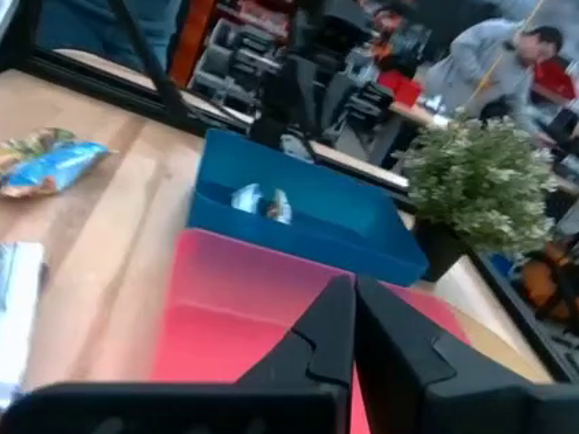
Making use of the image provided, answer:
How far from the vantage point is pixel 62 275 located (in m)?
0.339

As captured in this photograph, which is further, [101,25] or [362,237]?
[101,25]

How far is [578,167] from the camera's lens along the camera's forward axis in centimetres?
339.8

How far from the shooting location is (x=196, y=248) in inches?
13.46

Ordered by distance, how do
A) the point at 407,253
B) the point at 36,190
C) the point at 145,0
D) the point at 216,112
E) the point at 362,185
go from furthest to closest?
the point at 145,0 → the point at 216,112 → the point at 362,185 → the point at 407,253 → the point at 36,190

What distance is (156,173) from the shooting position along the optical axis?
523 millimetres

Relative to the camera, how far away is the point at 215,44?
206.2 cm

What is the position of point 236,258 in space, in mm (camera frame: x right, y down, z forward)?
(-42, 32, 353)

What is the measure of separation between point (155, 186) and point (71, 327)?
0.219m

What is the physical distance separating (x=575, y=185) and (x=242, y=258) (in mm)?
3064

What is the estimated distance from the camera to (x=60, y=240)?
0.370m

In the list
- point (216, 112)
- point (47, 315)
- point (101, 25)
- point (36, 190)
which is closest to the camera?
point (47, 315)

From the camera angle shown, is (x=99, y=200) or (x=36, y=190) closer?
(x=36, y=190)

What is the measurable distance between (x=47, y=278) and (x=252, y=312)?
0.158m

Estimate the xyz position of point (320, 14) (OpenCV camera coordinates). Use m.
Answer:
(0.033, -0.209, 0.454)

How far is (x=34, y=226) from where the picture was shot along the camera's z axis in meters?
0.369

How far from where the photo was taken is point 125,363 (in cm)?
29.8

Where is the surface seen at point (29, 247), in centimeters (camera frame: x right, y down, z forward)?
(-17.5, 2.0, 30.6)

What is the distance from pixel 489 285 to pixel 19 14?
2.382 ft

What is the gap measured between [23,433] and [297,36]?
0.489 metres

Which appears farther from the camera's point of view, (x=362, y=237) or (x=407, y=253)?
(x=362, y=237)

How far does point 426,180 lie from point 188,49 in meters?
1.991

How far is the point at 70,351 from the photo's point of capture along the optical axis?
290 millimetres
